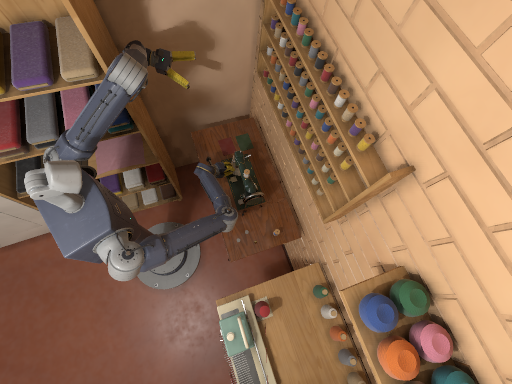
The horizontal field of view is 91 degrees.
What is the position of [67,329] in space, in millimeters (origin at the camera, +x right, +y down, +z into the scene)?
(-1396, 1018, 1864)

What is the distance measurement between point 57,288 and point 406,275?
7.790 ft

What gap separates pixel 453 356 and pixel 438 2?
0.860 metres

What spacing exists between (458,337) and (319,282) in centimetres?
75.8

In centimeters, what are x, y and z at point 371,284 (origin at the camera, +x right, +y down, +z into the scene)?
(34.2, 27.4, 74.6)

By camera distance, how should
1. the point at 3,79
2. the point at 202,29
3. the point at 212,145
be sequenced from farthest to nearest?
the point at 212,145 → the point at 202,29 → the point at 3,79

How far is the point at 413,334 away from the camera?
671 mm

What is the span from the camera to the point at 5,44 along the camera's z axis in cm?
95.1

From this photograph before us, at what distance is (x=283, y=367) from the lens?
1.228 m

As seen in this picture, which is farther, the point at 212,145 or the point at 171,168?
the point at 171,168

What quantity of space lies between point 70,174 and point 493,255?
1007mm

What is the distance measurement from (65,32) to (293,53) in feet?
2.812

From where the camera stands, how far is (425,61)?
0.528m

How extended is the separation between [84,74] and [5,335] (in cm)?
209.9

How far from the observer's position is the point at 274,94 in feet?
4.196

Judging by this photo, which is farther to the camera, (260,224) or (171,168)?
(171,168)

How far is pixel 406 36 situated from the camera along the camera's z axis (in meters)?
0.553

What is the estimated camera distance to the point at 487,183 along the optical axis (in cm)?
48.1

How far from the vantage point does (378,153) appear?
748mm

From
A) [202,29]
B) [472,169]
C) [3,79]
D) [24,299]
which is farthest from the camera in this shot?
[24,299]

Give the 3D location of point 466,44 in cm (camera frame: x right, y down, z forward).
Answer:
(37.9, -26.5, 45.3)

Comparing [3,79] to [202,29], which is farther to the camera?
[202,29]

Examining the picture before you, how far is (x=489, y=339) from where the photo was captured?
572mm
